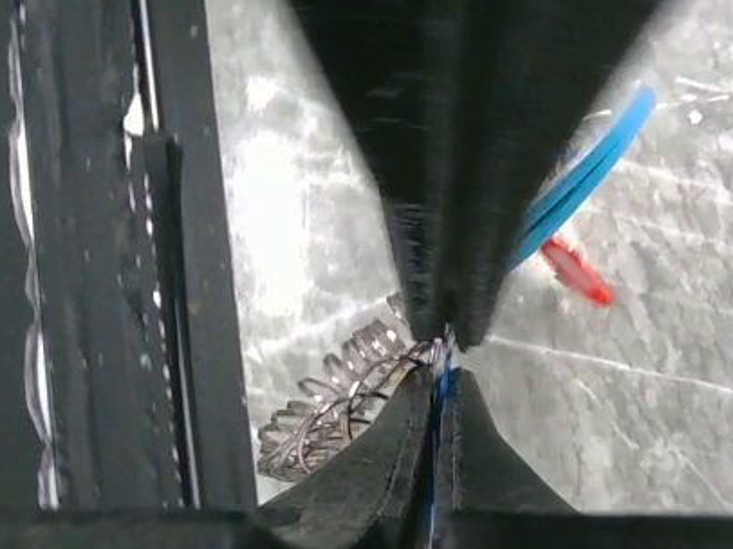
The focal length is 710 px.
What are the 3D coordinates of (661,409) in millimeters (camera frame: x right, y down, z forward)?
(150, 69, 344)

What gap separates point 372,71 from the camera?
6.8cm

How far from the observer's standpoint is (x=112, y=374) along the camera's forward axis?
38.3cm

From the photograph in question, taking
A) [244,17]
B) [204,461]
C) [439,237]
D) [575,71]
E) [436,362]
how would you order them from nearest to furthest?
[575,71], [439,237], [436,362], [204,461], [244,17]

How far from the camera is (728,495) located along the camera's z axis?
333mm

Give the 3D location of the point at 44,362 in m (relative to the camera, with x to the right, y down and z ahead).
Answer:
(-0.164, 0.045, 0.386)

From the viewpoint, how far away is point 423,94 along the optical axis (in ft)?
0.236

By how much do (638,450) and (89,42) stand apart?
36.6 centimetres

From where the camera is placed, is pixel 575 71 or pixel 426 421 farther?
pixel 426 421

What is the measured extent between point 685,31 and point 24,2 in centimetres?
36.2

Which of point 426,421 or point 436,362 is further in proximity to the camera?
point 436,362

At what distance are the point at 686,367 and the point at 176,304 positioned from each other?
0.881ft

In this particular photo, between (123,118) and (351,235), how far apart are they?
0.140 m

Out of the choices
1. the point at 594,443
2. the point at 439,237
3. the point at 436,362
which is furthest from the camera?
the point at 594,443

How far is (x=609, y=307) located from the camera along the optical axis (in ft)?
1.166

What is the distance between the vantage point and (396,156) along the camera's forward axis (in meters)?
0.081

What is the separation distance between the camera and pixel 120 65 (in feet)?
1.348

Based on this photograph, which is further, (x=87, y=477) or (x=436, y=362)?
(x=87, y=477)

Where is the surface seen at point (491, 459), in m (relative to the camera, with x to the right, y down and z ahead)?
(0.017, 0.025, 0.094)

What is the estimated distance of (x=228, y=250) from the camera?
391 mm

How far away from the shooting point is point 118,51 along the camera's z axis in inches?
16.24

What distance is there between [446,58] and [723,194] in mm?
341

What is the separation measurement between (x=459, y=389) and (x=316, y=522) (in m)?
0.059
